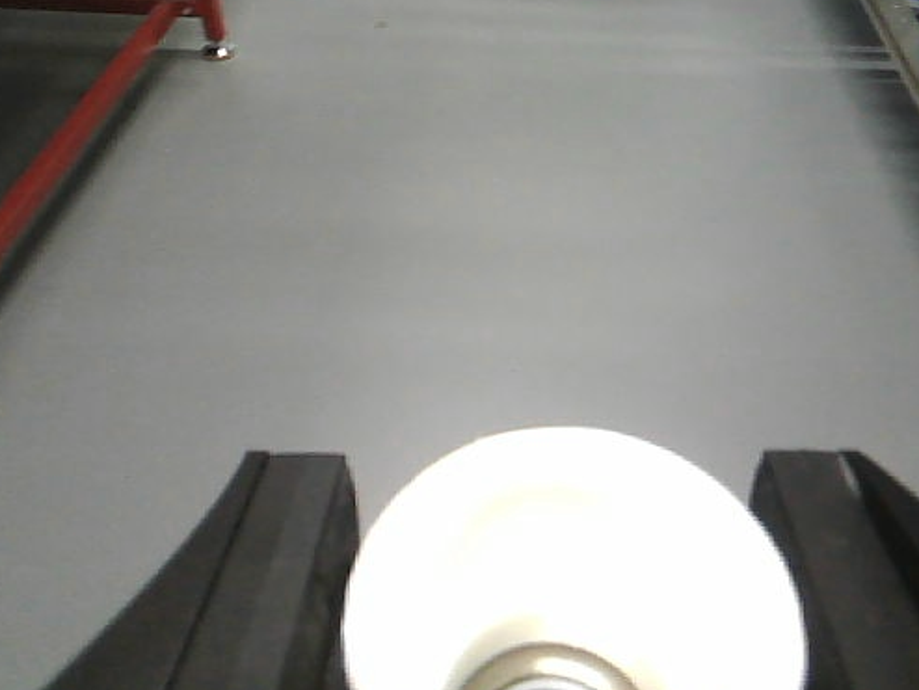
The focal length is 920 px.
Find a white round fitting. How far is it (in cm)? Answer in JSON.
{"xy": [562, 584], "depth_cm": 12.3}
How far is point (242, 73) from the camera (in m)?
2.246
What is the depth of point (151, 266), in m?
1.747
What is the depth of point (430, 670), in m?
0.099
